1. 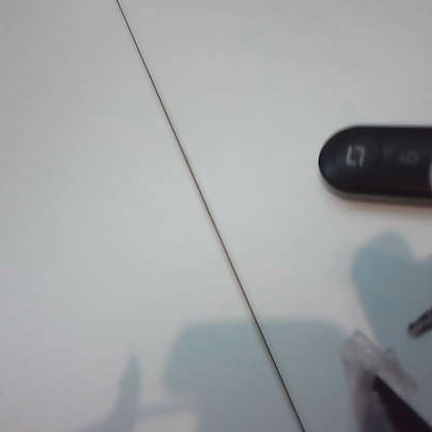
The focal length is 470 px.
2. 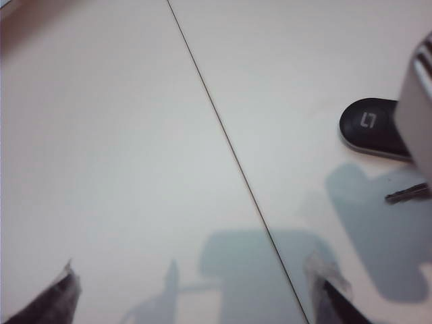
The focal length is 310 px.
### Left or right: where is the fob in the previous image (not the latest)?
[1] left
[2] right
[2]

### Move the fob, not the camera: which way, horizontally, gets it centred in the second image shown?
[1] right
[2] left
[2]

